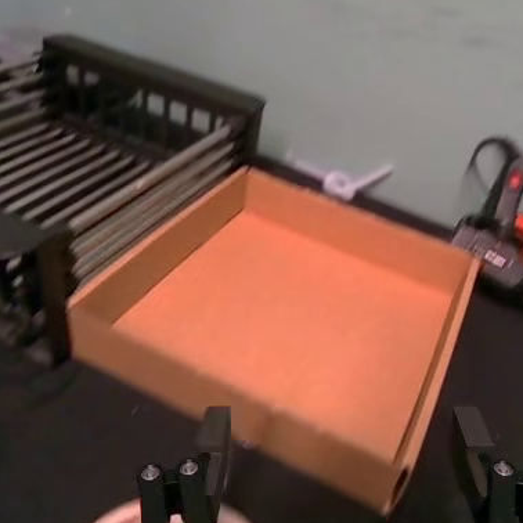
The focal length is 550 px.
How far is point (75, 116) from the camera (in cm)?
50.8
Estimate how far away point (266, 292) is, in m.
0.383
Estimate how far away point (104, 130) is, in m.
0.496
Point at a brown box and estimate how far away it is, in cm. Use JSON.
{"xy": [278, 303], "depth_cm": 37.6}
